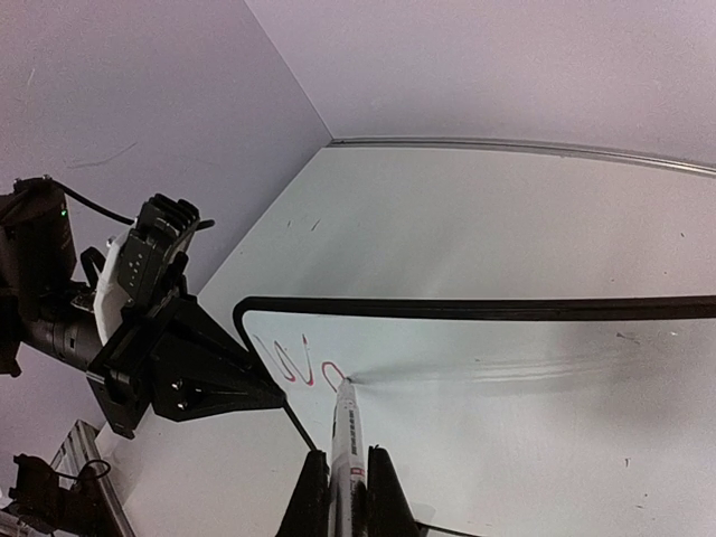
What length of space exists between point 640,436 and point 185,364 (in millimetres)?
224

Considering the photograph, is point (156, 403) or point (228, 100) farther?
point (228, 100)

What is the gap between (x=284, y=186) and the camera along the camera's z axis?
0.741 metres

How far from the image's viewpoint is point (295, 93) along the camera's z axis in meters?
0.705

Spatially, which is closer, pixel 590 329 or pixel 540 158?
pixel 590 329

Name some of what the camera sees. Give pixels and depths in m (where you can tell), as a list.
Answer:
- white marker (345,430)
- short reddish scrawl (297,363): 0.188 m

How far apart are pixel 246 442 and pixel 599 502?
1.158ft

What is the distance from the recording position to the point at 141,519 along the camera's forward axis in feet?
1.229

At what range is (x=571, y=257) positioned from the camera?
13.49 inches

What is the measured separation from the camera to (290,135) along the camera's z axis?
0.719m

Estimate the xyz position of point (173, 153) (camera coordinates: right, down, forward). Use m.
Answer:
(-0.289, -0.190, 0.570)

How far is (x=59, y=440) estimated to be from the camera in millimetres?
508

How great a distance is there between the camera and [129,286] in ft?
0.578

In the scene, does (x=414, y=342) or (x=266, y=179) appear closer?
(x=414, y=342)

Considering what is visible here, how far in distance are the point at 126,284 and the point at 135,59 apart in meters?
0.507

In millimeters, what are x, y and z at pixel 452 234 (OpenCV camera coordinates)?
(120, -41, 442)

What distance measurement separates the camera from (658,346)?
90 mm

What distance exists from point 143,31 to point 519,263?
2.080 ft
